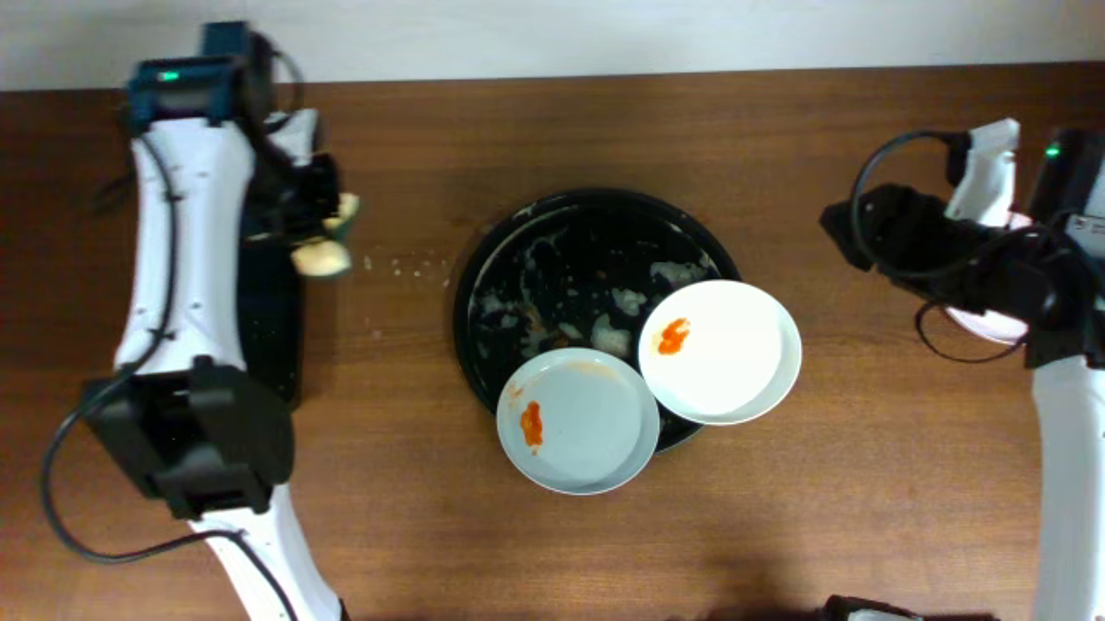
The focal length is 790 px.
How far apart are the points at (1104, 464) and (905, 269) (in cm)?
20.6
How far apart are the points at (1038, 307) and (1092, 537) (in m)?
0.12
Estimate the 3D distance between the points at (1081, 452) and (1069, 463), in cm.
1.1
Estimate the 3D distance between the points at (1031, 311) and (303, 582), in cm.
55.1
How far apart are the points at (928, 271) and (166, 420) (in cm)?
54.9
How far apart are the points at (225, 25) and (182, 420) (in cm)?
31.9
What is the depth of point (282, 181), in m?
0.67
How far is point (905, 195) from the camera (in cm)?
58.5
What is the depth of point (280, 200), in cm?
68.0
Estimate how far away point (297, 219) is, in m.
0.71
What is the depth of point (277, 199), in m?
0.68
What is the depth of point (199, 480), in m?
0.53
